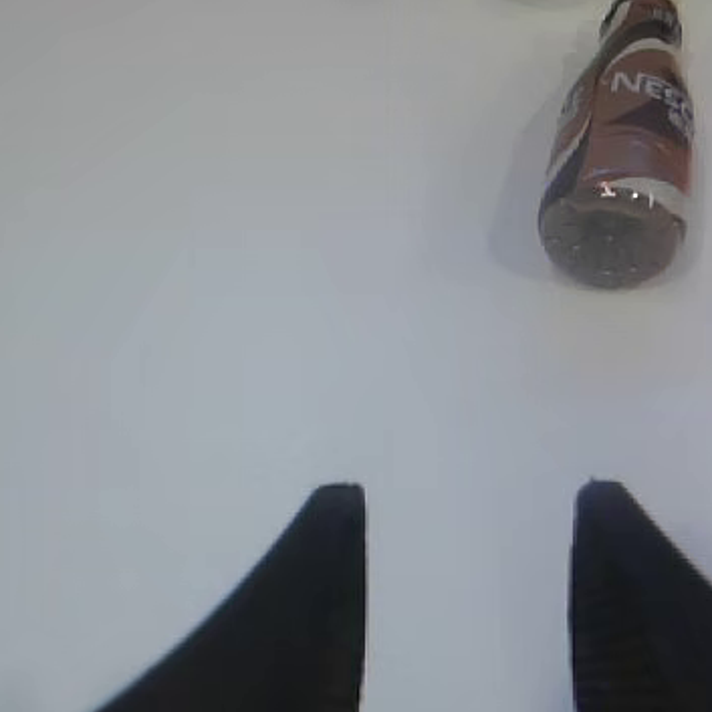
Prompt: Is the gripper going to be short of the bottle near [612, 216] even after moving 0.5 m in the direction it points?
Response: no

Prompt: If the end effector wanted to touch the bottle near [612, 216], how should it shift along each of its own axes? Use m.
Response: right: 0.058 m, down: 0.035 m, forward: 0.262 m

